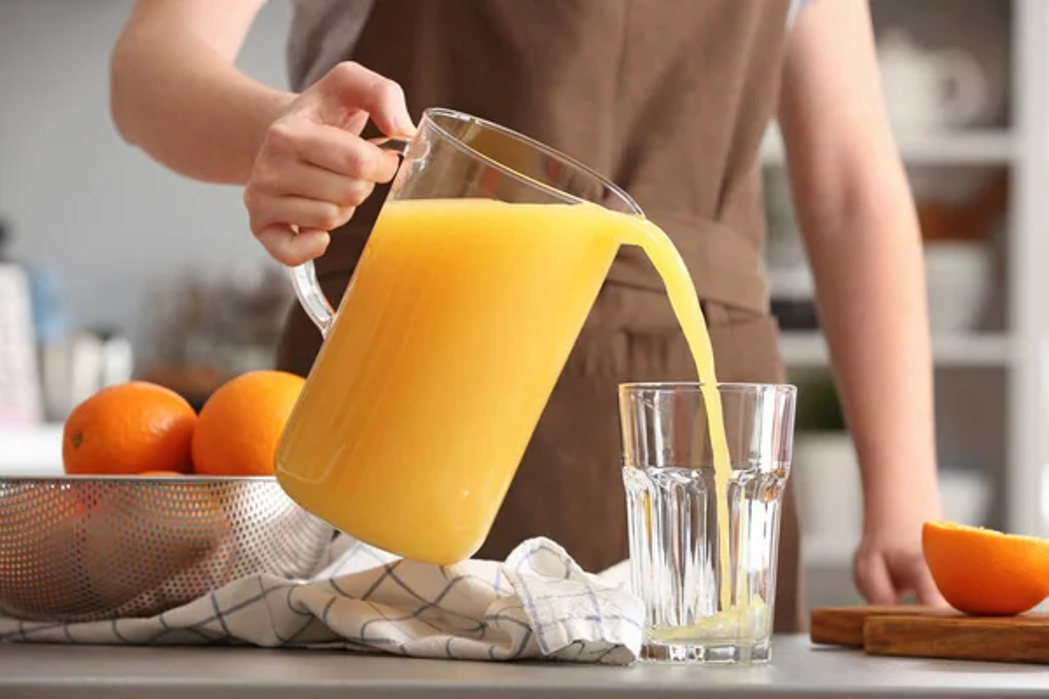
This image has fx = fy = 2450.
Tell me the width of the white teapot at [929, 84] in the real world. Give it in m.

0.18 metres

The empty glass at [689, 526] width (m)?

0.07 metres

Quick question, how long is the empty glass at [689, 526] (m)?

0.13 metres

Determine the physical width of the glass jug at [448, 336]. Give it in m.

0.14 metres

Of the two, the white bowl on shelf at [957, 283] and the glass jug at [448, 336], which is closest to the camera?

the glass jug

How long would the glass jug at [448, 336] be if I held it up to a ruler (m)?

0.21 metres

